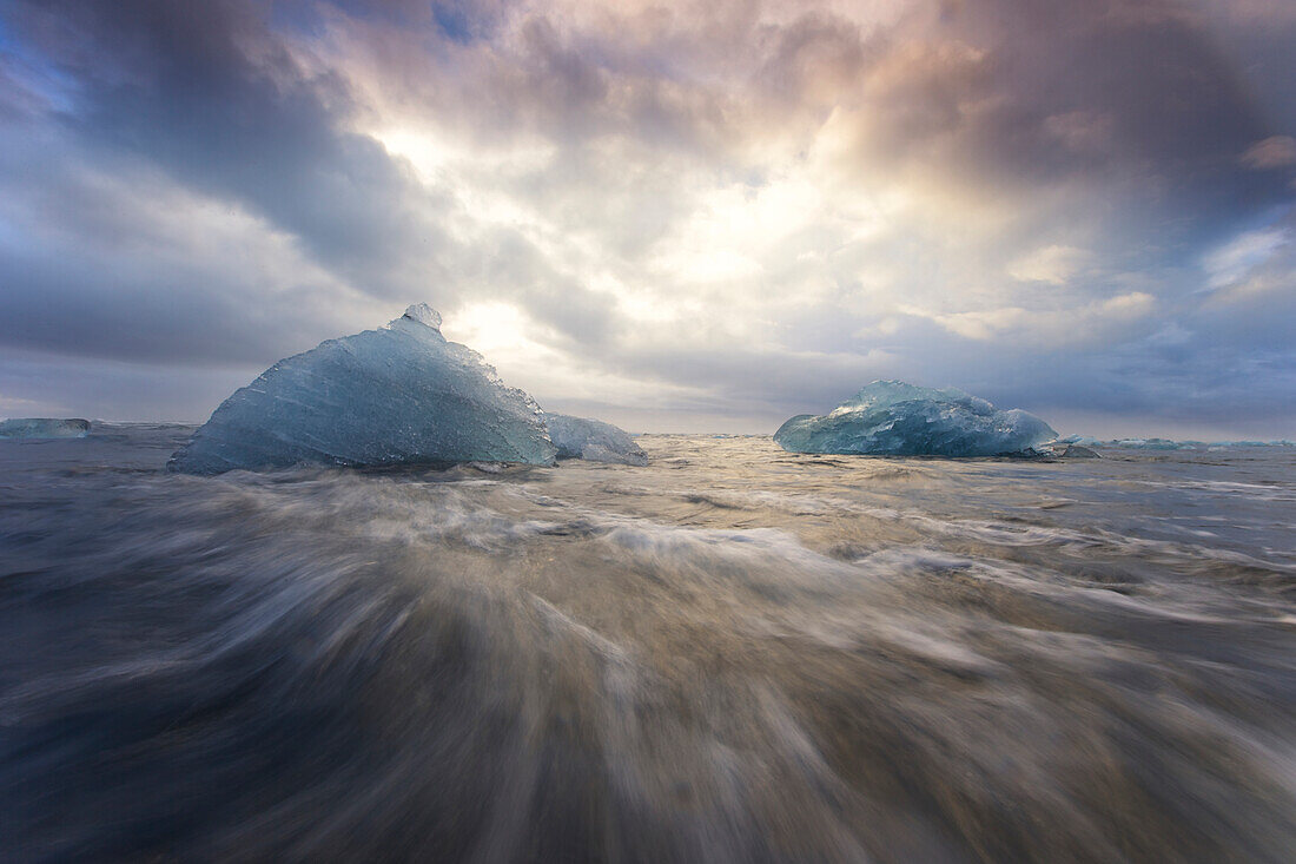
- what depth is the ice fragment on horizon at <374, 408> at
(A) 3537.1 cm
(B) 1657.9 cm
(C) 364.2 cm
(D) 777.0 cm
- C
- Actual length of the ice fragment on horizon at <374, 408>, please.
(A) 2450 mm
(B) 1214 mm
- A
